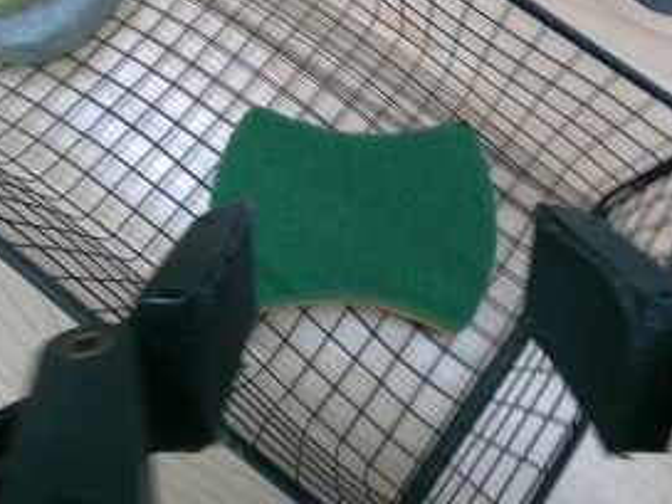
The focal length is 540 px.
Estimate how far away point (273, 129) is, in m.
0.194
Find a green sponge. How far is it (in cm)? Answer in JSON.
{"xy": [376, 231], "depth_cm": 18.6}
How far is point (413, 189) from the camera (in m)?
0.189
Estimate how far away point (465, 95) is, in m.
0.231
